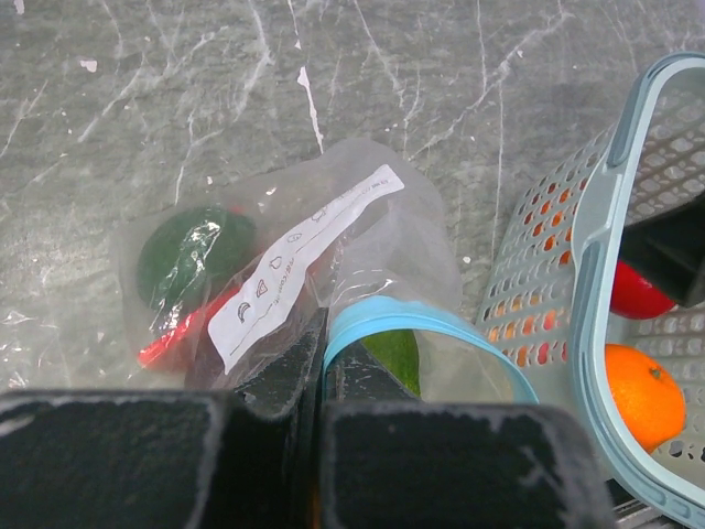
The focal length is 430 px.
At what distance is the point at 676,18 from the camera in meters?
0.59

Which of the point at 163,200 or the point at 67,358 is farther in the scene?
the point at 163,200

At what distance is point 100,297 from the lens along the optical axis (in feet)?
1.02

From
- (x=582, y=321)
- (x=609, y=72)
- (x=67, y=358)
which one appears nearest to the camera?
(x=582, y=321)

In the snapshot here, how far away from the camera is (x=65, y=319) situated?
0.991 feet

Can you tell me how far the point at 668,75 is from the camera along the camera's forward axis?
0.28 metres

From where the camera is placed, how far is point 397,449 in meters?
0.03

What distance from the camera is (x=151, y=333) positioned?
1.032ft

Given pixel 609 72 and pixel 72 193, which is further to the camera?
pixel 609 72

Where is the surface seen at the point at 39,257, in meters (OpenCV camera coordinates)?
(-0.224, -0.007, 0.307)

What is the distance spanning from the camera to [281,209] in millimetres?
360

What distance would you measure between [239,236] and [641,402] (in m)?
0.30

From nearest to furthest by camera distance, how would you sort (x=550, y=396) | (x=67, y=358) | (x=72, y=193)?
(x=550, y=396) → (x=67, y=358) → (x=72, y=193)

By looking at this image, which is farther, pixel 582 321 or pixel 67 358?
pixel 67 358

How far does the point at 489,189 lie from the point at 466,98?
102mm

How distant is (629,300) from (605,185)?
14.4 cm

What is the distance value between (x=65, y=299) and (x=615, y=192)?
368mm

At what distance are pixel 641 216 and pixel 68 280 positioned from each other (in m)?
0.49

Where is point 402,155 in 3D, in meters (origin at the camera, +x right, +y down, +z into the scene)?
(0.049, -0.106, 0.412)

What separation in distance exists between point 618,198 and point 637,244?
0.225ft

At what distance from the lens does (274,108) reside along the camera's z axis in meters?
0.39

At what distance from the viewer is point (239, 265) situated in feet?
1.11

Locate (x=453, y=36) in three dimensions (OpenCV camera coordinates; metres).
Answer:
(0.111, -0.252, 0.467)
